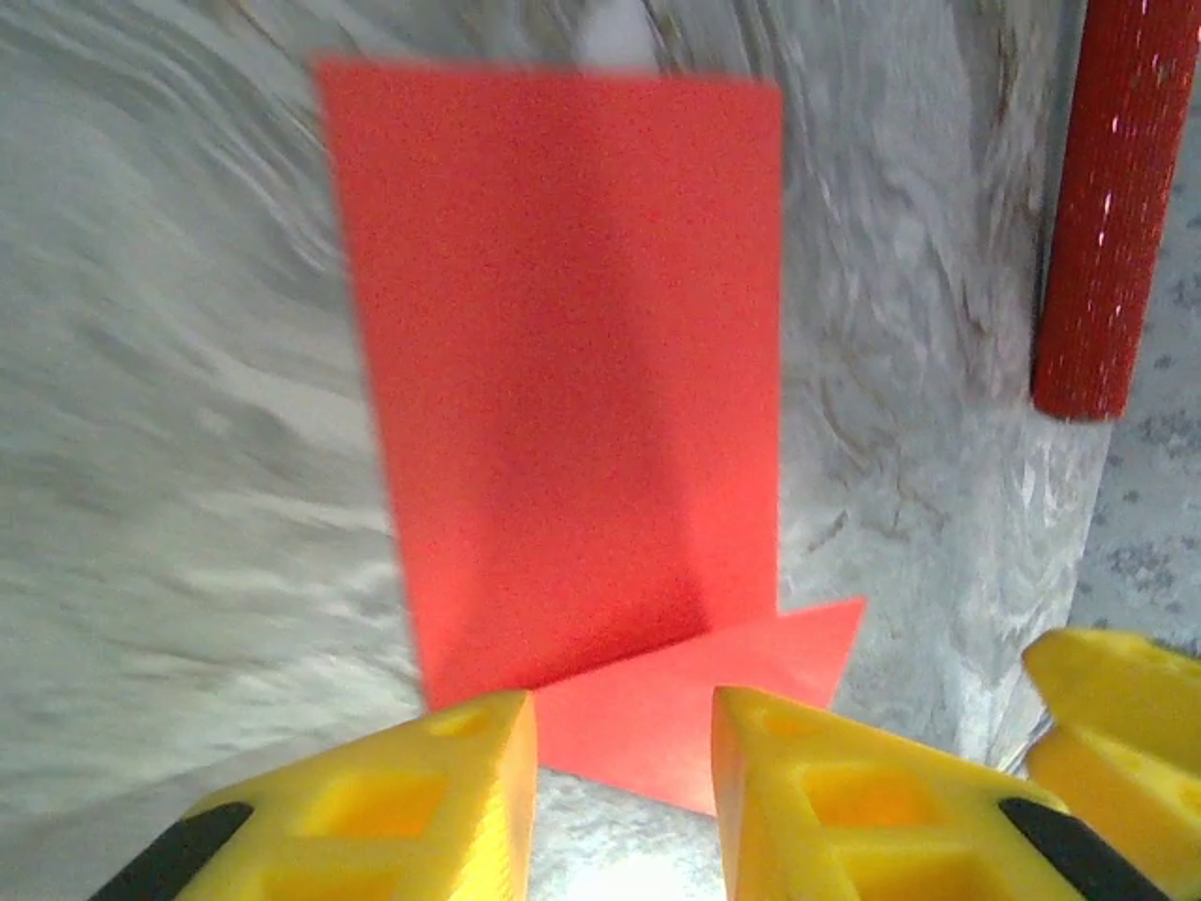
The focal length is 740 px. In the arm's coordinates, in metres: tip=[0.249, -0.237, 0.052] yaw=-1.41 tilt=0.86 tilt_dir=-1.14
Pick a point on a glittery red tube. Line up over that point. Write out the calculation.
Glittery red tube: at (1140, 42)
Spot straight below the gripper: (435, 627)
Error right in the picture ≈ 0.296 m
Error up in the picture ≈ 0.137 m
Picture right, in the arm's axes = (cos(yaw), sin(yaw)) = (cos(-1.41), sin(-1.41)) = (0.160, -0.987)
Picture up, in the arm's axes = (-sin(yaw), cos(yaw)) = (0.987, 0.160)
Move = error right × picture right + error up × picture up = 0.296 × (0.160, -0.987) + 0.137 × (0.987, 0.160) = (0.183, -0.270) m
Goal = tip + move = (0.249, -0.237) + (0.183, -0.270) = (0.432, -0.507) m
Distance to move = √(0.183² + (-0.270)²) = 0.326 m
Lined up before moving (within 0.02 m)? 0.326 ≥ 0.02, so no
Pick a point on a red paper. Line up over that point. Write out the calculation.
Red paper: at (565, 235)
Spot straight below the gripper: (435, 627)
Error right in the picture ≈ 0.028 m
Error up in the picture ≈ 0.061 m
Picture right, in the arm's axes = (cos(yaw), sin(yaw)) = (cos(-1.41), sin(-1.41)) = (0.160, -0.987)
Picture up, in the arm's axes = (-sin(yaw), cos(yaw)) = (0.987, 0.160)
Move = error right × picture right + error up × picture up = 0.028 × (0.160, -0.987) + 0.061 × (0.987, 0.160) = (0.065, -0.018) m
Goal = tip + move = (0.249, -0.237) + (0.065, -0.018) = (0.314, -0.255) m
Distance to move = √(0.065² + (-0.018)²) = 0.067 m
Lined up before moving (within 0.02 m)? 0.067 ≥ 0.02, so no
